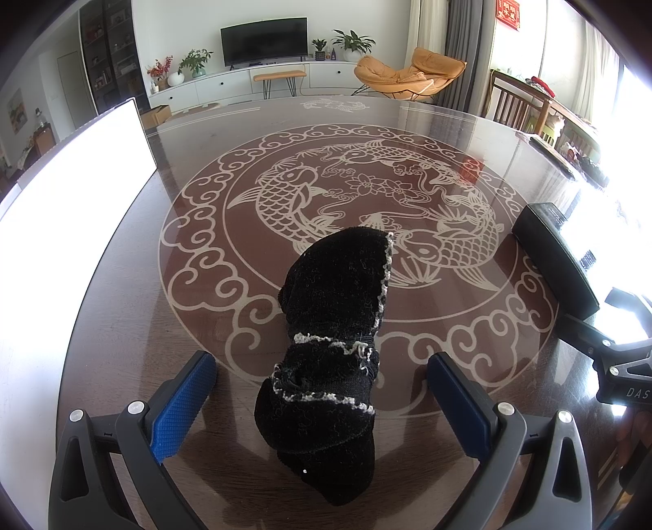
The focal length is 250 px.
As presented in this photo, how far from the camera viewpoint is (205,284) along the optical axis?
141 mm

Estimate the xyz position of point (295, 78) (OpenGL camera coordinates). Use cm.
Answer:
(-23.8, 204.0, -187.5)

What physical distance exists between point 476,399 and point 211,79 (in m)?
2.94

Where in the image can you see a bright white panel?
[69, 196]

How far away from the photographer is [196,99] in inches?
74.26

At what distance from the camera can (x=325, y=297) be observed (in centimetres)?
8.8

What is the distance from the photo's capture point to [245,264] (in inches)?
5.86

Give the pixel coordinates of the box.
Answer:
(558,257)

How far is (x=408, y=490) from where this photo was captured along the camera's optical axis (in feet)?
0.26

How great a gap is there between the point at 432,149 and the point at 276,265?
0.25 metres

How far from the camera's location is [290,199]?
0.609ft

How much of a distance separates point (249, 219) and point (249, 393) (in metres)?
0.12

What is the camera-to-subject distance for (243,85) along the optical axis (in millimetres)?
1862

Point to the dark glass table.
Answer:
(367,135)

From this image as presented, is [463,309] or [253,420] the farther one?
[463,309]

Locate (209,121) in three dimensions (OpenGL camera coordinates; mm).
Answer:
(-187, 275, -331)

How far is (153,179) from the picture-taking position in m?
0.22

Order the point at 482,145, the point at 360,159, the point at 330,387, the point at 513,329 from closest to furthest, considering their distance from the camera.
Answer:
the point at 330,387 < the point at 513,329 < the point at 360,159 < the point at 482,145

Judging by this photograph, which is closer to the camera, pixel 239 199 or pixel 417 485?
pixel 417 485

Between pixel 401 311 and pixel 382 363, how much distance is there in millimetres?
31
